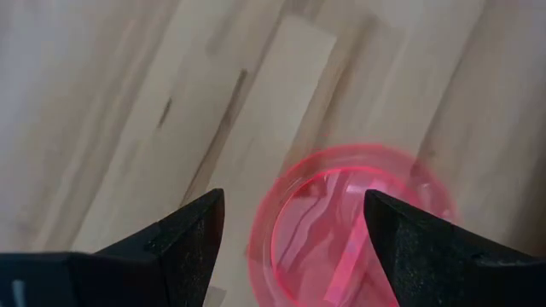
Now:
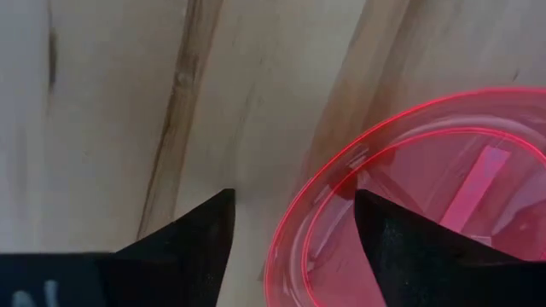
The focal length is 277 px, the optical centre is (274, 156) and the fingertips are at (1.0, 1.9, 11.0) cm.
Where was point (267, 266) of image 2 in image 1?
[250, 245]
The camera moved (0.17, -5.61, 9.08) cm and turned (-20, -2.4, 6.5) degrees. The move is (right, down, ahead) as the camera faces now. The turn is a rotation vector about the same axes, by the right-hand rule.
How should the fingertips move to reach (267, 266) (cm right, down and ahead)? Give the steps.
Match in image 1: (250, 245)
Lens distortion: small
Corrected for the turn = (250, 245) rotated by (20, 2.4, -6.5) degrees = (267, 147)
Disparity in y = 147 - 266 = -119 px
Pixels from centre = 147 - 156 = -9 px
Depth = (focal length * move down - pixels from centre * move ahead) / disparity = (277 * (-5.61) - (-9) * 9.08) / (-119) = (-1553.97 - (-81.72)) / (-119) = -1472.25 / (-119) = 12.4 cm
Right of the camera = (x - centre x) * depth / focal length = (267 - 274) * 12.4 / 277 = -0.3 cm
Down from the camera = (y - centre y) * depth / focal length = (266 - 156) * 12.4 / 277 = 4.9 cm
Offset = (right, down, depth) - fingertips = (-0.3, 4.9, 12.4) - (1.0, 1.9, 11.0) = (-1.3, 3.0, 1.4) cm
Would closing now pinch that exact spot? no
